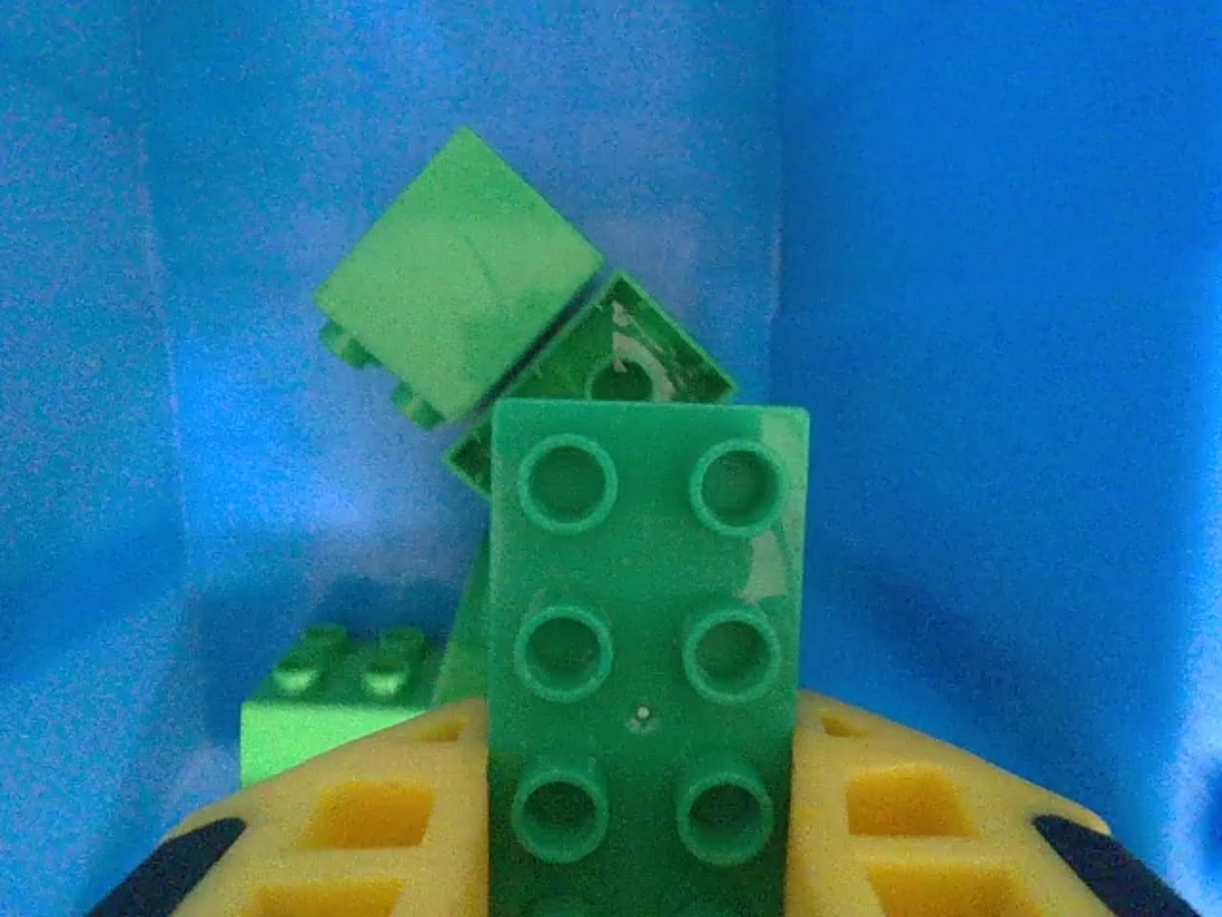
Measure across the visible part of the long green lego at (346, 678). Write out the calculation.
Real size ~ 3.7 cm
Edges: (241, 722), (430, 644)
Size in the image = sqrt((430 - 241)**2 + (722 - 644)**2) = 204 px
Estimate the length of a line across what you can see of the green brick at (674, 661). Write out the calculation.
Real size ~ 3.1 cm
Edges: (489, 657), (796, 665)
Size in the image = sqrt((796 - 489)**2 + (665 - 657)**2) = 307 px
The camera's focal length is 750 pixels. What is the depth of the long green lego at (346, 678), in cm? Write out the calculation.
Depth = focal length * real size / size in the image = 750 * 3.7 / 204 = 13.6 cm
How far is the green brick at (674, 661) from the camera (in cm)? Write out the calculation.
Depth = focal length * real size / size in the image = 750 * 3.1 / 307 = 7.6 cm
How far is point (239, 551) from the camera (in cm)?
15.9
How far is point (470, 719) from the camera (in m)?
0.083
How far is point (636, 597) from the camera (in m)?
0.075
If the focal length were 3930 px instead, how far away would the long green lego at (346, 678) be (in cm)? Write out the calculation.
Depth = focal length * real size / size in the image = 3930 * 3.7 / 204 = 71.3 cm
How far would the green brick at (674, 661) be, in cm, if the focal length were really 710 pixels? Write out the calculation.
Depth = focal length * real size / size in the image = 710 * 3.1 / 307 = 7.2 cm
